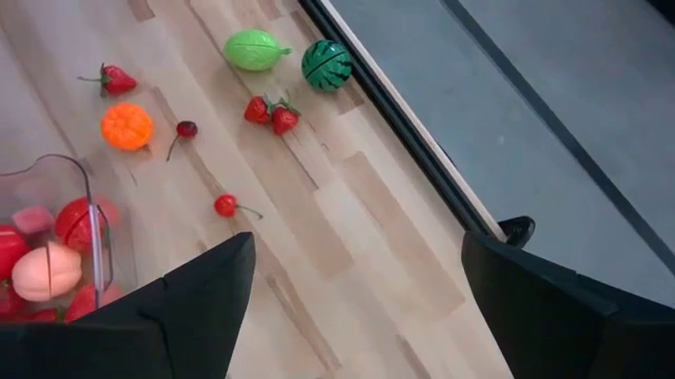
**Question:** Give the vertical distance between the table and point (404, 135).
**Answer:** Its height is 1.6 centimetres.

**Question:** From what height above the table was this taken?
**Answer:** It's 40.4 centimetres up.

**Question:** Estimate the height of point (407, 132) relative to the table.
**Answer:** It's 1.6 centimetres up.

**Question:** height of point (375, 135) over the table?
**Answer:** Its height is 0.0 centimetres.

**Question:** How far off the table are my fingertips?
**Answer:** I'd estimate 29.7 centimetres.

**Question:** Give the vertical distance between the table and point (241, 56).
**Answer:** Its height is 3.4 centimetres.

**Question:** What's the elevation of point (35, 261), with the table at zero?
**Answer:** Its height is 5.0 centimetres.

